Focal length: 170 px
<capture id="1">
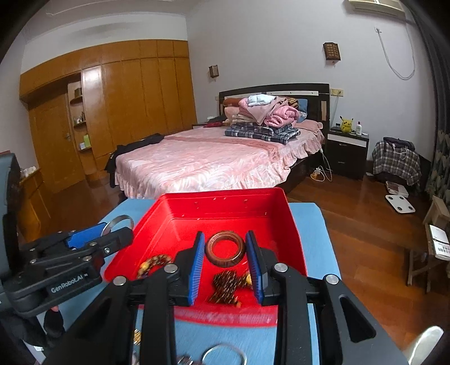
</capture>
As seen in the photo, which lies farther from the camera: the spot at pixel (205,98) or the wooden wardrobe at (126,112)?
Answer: Looks like the spot at pixel (205,98).
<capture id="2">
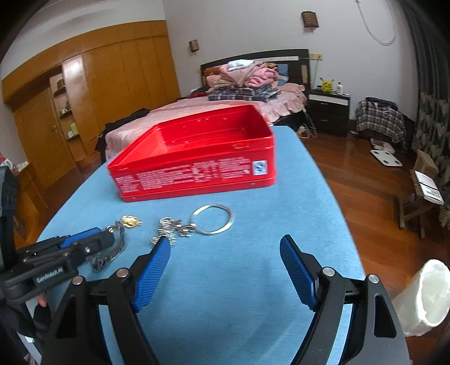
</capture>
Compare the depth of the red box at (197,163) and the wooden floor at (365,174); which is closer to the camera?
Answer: I'd say the red box.
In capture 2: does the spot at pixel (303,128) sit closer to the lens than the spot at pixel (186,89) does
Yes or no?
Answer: Yes
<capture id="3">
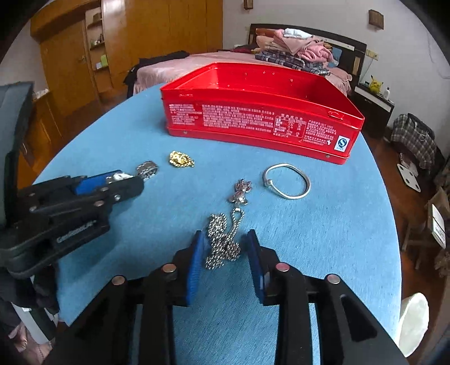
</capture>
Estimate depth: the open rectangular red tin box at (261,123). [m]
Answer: It's about 0.2 metres away.
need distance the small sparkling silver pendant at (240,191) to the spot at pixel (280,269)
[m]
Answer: 0.1 metres
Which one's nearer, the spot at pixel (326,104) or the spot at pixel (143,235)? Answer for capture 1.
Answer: The spot at pixel (143,235) is in front.
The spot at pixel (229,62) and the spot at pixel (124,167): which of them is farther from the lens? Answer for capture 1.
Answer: Farther: the spot at pixel (229,62)
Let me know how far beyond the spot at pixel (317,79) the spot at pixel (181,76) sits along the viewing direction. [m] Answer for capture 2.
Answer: Roughly 1.4 metres farther from the camera.
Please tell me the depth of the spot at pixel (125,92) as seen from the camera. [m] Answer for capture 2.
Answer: It's about 2.5 metres away.
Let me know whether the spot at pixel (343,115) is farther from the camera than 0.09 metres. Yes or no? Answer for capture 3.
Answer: Yes
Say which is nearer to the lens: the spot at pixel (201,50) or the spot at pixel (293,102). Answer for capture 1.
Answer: Looks like the spot at pixel (293,102).
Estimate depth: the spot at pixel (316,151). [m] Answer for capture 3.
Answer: 0.2 metres.
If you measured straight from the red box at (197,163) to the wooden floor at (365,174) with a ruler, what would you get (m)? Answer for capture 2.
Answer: 1.4 metres or so.
